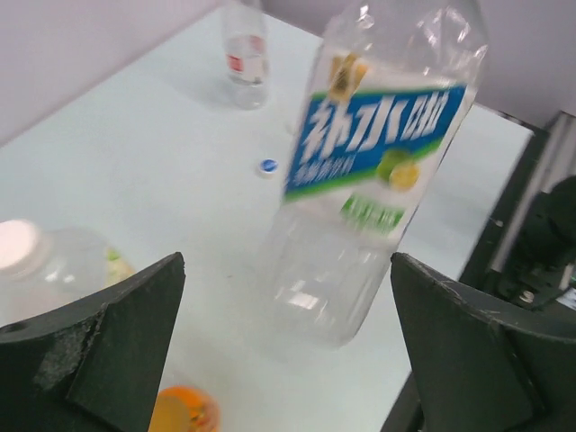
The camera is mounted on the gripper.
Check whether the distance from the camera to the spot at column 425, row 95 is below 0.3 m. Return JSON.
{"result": true}
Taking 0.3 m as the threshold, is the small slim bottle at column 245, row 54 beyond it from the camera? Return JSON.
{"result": true}
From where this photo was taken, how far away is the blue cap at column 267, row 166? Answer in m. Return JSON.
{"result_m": 0.546}
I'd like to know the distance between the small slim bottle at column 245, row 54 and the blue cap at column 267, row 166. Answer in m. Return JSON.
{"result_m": 0.171}
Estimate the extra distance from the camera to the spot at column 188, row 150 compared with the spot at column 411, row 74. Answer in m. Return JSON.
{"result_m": 0.449}
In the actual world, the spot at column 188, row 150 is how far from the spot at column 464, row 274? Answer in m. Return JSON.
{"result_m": 0.455}
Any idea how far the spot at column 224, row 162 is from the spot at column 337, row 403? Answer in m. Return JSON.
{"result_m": 0.378}
